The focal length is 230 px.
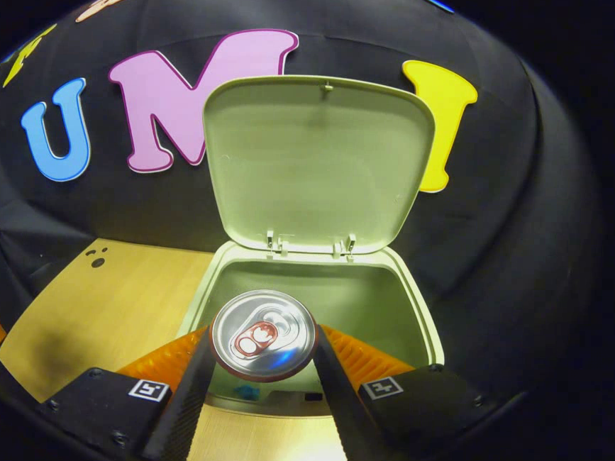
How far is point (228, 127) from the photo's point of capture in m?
0.160

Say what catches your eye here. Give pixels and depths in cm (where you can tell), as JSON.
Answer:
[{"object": "pop can", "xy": [262, 335], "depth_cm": 11.4}, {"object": "black booth wall", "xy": [517, 206]}, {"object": "garbage bin", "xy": [418, 313], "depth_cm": 17.7}]

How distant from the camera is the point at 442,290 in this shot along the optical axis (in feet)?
2.146

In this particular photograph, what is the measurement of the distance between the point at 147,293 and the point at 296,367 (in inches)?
21.22

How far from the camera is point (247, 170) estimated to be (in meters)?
0.191

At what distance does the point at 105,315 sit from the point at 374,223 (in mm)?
613

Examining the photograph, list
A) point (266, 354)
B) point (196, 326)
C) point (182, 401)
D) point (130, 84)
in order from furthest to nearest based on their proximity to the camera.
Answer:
point (130, 84) → point (196, 326) → point (266, 354) → point (182, 401)

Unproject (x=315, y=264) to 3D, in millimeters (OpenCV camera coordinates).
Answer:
(10, 43, 259)

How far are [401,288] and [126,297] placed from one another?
605mm

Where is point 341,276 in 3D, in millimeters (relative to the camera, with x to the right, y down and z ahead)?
(46, 68, 290)

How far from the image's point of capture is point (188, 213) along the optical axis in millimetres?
486

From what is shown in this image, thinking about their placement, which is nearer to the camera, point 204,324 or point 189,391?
point 189,391

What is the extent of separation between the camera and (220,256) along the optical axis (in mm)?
231

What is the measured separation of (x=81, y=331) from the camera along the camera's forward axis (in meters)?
0.280

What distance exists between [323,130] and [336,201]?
7.8 centimetres

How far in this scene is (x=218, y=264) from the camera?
8.82 inches

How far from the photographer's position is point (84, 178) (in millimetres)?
356

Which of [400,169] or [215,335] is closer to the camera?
[215,335]
